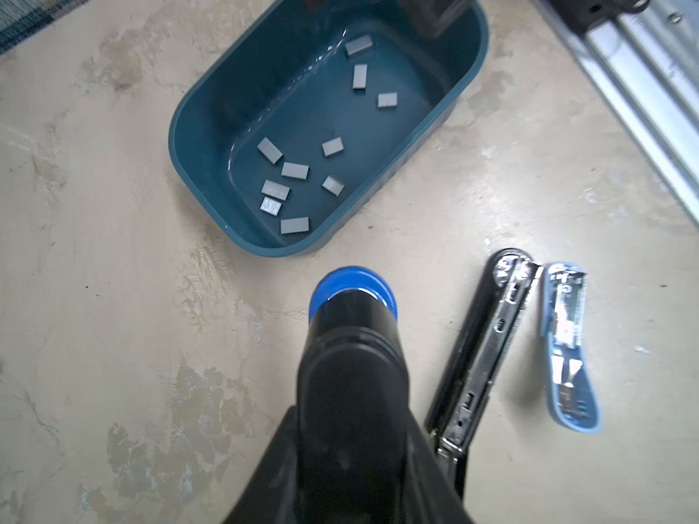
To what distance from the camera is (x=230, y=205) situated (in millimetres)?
258

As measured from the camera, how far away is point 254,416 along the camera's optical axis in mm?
260

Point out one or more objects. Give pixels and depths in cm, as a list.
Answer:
- dark teal tray (198, 114): 24.8 cm
- staples (294, 170): 27.7 cm
- small light-blue stapler (568, 345): 21.6 cm

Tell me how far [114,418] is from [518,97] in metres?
0.468

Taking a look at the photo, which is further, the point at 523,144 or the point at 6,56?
the point at 6,56

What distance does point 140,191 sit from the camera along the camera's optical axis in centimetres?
31.1

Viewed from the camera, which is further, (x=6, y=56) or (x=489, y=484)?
(x=6, y=56)

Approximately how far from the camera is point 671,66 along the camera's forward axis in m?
0.249

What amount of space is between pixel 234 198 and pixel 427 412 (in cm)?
24.5

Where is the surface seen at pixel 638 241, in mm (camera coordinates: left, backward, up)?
(-229, -235, 16)

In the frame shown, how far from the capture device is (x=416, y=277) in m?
0.255

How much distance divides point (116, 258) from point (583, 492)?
1.469 feet

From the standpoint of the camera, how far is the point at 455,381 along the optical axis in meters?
0.224

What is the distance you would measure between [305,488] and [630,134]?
0.339 meters

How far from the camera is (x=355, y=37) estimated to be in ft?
0.952

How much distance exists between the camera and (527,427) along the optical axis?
0.749 feet

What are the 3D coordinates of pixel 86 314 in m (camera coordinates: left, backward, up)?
(0.269, -0.299, -0.050)

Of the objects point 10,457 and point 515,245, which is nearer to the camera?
point 515,245
